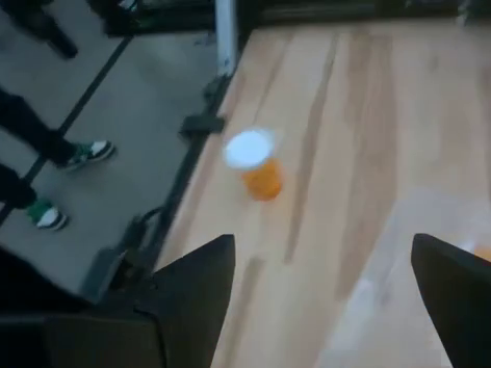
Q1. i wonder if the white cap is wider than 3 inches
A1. No.

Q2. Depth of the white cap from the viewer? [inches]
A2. The camera is separated from the white cap by 12 inches.

